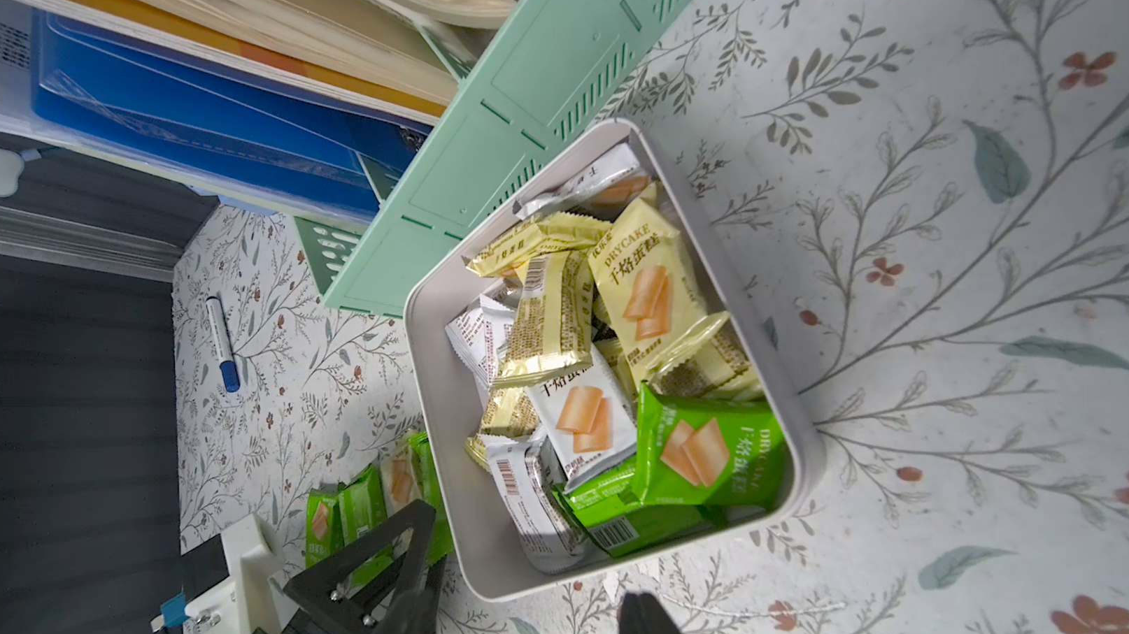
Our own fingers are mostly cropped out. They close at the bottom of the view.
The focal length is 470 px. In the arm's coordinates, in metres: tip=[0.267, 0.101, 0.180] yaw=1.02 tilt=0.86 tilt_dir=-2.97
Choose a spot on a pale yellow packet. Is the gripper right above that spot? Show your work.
Pale yellow packet: pixel (558, 233)
Spot straight below the gripper: (734, 511)
Error right in the picture ≈ -0.071 m
Error up in the picture ≈ 0.125 m
Picture right, in the arm's axes = (cos(yaw), sin(yaw)) = (cos(1.02), sin(1.02)) = (0.523, 0.852)
Picture up, in the arm's axes = (-sin(yaw), cos(yaw)) = (-0.852, 0.523)
Move = error right × picture right + error up × picture up = -0.071 × (0.523, 0.852) + 0.125 × (-0.852, 0.523) = (-0.144, 0.005) m
Target = tip + move = (0.267, 0.101) + (-0.144, 0.005) = (0.123, 0.106) m
Distance to move = √((-0.144)² + 0.005²) = 0.144 m
Lined up (within 0.02 m)? 0.144 ≥ 0.02, so no
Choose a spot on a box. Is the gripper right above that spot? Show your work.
Box: pixel (502, 577)
Spot straight below the gripper: (734, 511)
Error right in the picture ≈ -0.125 m
Error up in the picture ≈ -0.046 m
Picture right, in the arm's axes = (cos(yaw), sin(yaw)) = (cos(1.02), sin(1.02)) = (0.523, 0.852)
Picture up, in the arm's axes = (-sin(yaw), cos(yaw)) = (-0.852, 0.523)
Move = error right × picture right + error up × picture up = -0.125 × (0.523, 0.852) + (-0.046) × (-0.852, 0.523) = (-0.026, -0.131) m
Target = tip + move = (0.267, 0.101) + (-0.026, -0.131) = (0.241, -0.030) m
Distance to move = √((-0.026)² + (-0.131)²) = 0.134 m
Lined up (within 0.02 m)? 0.134 ≥ 0.02, so no
